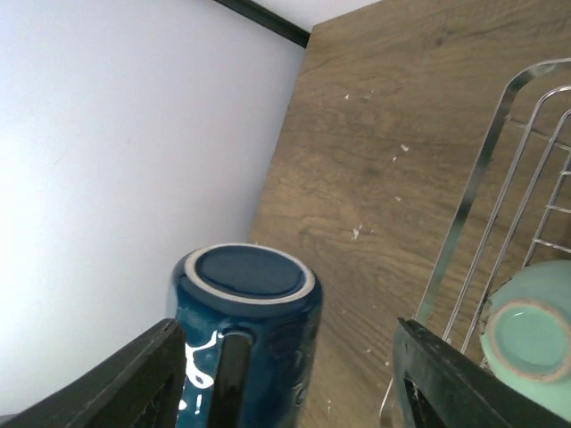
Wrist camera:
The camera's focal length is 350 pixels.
If the camera rolled a half turn around its lens axis, which side of the image would the dish rack at pixel (558, 149) be on, right or left? -> Left
Suppose two copies of the dish rack at pixel (558, 149) slid sideways at the same speed in opposite directions. Which way, right or left, is the one that exits the photo first going? -> Right
